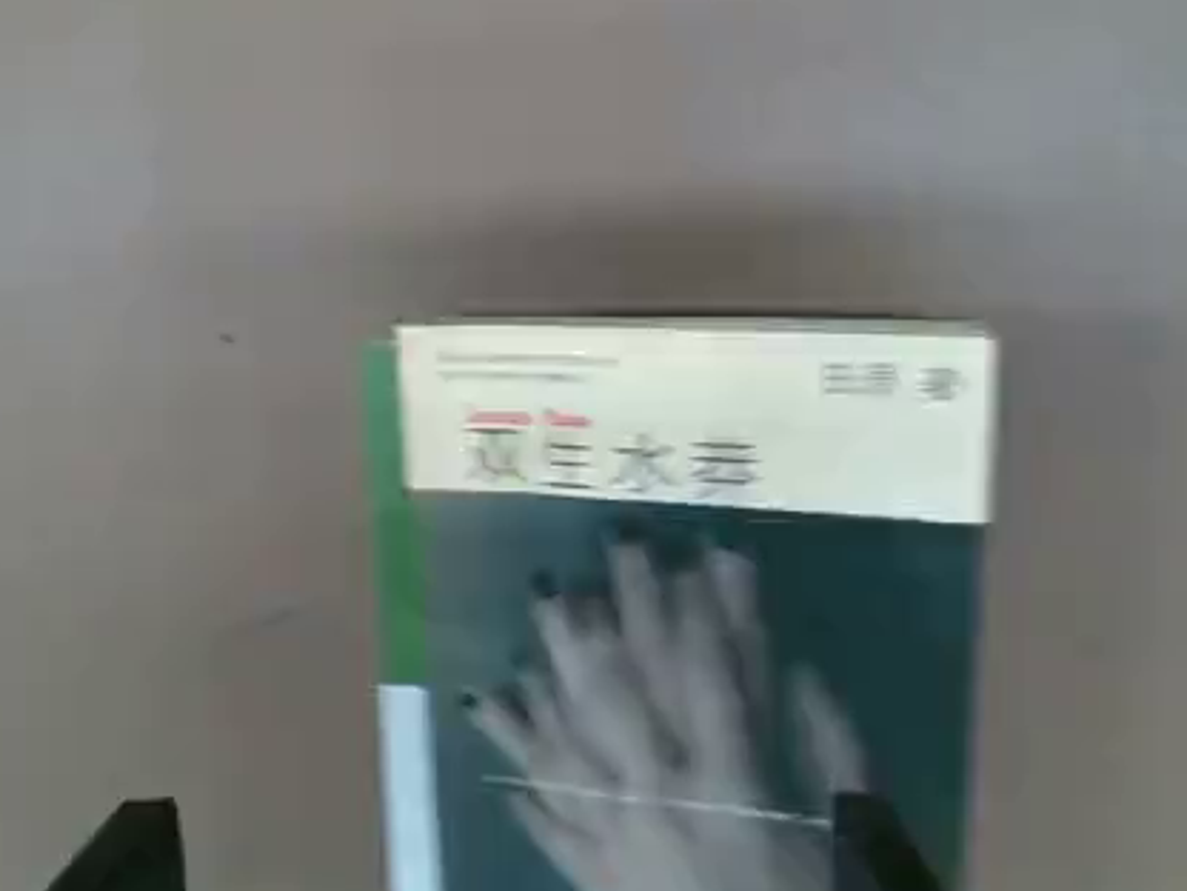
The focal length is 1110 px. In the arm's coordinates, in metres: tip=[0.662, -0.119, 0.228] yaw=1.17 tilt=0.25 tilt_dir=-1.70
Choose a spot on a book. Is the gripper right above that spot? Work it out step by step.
Book: at (677, 544)
Going straight down, the gripper lands at: (686, 503)
Error right in the picture ≈ -0.003 m
Error up in the picture ≈ -0.012 m
Picture right, in the arm's axes = (cos(yaw), sin(yaw)) = (cos(1.17), sin(1.17)) = (0.390, 0.921)
Picture up, in the arm's axes = (-sin(yaw), cos(yaw)) = (-0.921, 0.390)
Move = error right · picture right + error up · picture up = -0.003 · (0.390, 0.921) + (-0.012) · (-0.921, 0.390) = (0.010, -0.007) m
Goal = tip + move = (0.662, -0.119) + (0.010, -0.007) = (0.672, -0.126) m
Distance to move = √(0.010² + (-0.007)²) = 0.012 m
Lined up (within 0.02 m)? 0.012 < 0.02, so yes
